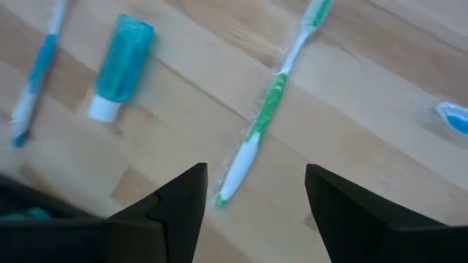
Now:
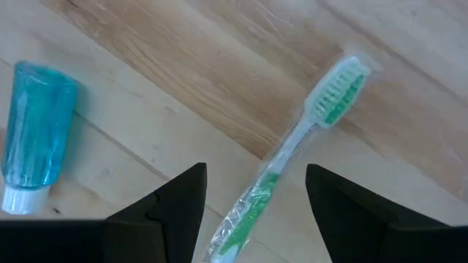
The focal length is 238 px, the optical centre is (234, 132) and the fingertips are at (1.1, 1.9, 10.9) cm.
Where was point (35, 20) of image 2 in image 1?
out of view
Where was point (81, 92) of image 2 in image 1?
[156, 40]
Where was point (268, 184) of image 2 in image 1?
[278, 81]
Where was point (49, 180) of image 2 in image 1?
[123, 97]
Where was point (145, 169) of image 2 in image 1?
[192, 88]
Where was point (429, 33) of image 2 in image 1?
out of view
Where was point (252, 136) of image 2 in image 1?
[265, 54]
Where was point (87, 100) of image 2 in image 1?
[159, 44]
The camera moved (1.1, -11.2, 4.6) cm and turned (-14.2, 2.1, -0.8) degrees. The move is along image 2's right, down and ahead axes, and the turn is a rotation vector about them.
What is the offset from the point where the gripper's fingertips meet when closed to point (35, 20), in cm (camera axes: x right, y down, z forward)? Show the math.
Same point in image 1: out of view, so can't triangulate
Estimated depth ≈ 13.2 cm
Right of the camera = (x − centre x) × depth ÷ focal length = (35 − 234) × 13.2 ÷ 238 = -11.0 cm
Down from the camera = (y − centre y) × depth ÷ focal length = (20 − 132) × 13.2 ÷ 238 = -6.2 cm
Offset = (right, down, depth) − fingertips = (-11.0, -6.2, 13.2) − (1.1, 1.9, 10.9) = (-12.1, -8.1, 2.3) cm
Between the fingers? no
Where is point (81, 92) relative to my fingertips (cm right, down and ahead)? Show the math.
Same point in image 1: (156, 40)
Lens distortion: small
Without the rotation = (156, 40) rotated by (14.2, -2.1, 0.8) degrees = (136, -40)
Parallax in y = -40 − 92 = -132 px
Pixels from centre = -40 − 132 = -172 px
Depth = (focal length × move down − pixels from centre × move ahead) ÷ parallax = (238 × (-11.2) − (-172) × 4.6) ÷ (-132) = (-2665.6 − (-791.2)) ÷ (-132) = -1874.4 ÷ (-132) = 14.2 cm
Right of the camera = (x − centre x) × depth ÷ focal length = (81 − 234) × 14.2 ÷ 238 = -9.1 cm
Down from the camera = (y − centre y) × depth ÷ focal length = (92 − 132) × 14.2 ÷ 238 = -2.4 cm
Offset = (right, down, depth) − fingertips = (-9.1, -2.4, 14.2) − (1.1, 1.9, 10.9) = (-10.2, -4.3, 3.3) cm
Between the fingers? no
